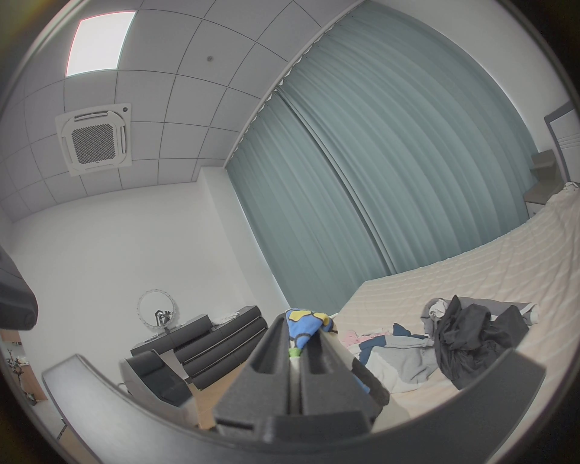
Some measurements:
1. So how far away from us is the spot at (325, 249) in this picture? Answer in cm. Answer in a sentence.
I'd estimate 168 cm.
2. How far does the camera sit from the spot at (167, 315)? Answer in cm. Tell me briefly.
Depth: 148 cm.
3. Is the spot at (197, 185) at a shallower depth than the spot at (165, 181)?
No
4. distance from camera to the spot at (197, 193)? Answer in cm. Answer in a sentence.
That's 253 cm.
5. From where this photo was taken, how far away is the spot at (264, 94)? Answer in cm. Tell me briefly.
Roughly 166 cm.
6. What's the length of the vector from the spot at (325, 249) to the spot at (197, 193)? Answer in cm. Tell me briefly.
Around 238 cm, point to point.
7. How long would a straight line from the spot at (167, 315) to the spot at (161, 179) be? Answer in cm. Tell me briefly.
Approximately 208 cm.
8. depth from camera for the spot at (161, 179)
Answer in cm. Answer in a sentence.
It's about 205 cm away.
